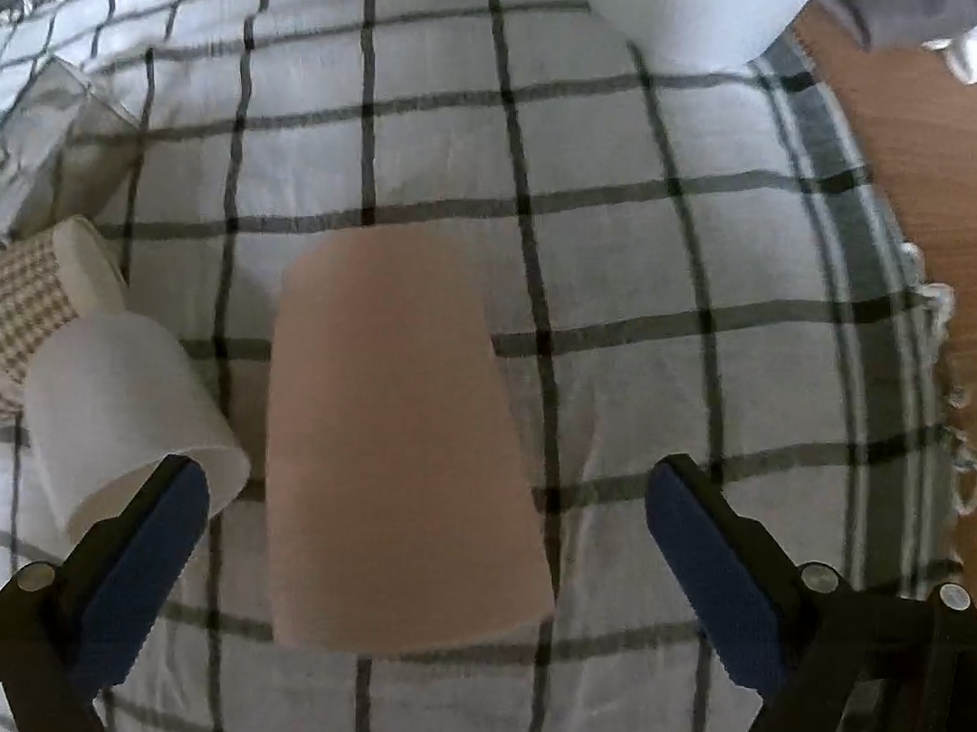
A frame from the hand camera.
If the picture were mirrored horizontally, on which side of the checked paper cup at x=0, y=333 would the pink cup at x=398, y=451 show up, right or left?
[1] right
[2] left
2
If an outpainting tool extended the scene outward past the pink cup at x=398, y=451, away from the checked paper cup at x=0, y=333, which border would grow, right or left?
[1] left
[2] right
2
